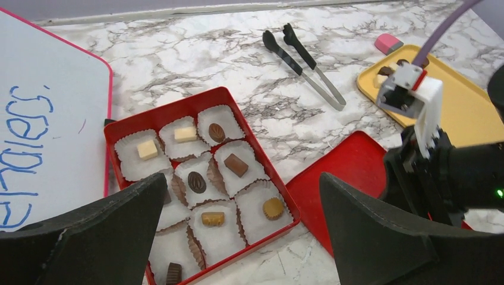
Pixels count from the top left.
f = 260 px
Identify the one closer to the camera: the red box near (158, 117) or the yellow tray.
(a) the yellow tray (b) the red box
Answer: (b)
Teleop here, how wide is the small pink block so I can set the jaws?
(a) 9.6 cm (b) 37.8 cm (c) 19.1 cm (d) 4.8 cm
Answer: (d)
Compare the lid near (352, 161) with the small pink block: which one is closer to the camera?
(a) the lid (b) the small pink block
Answer: (a)
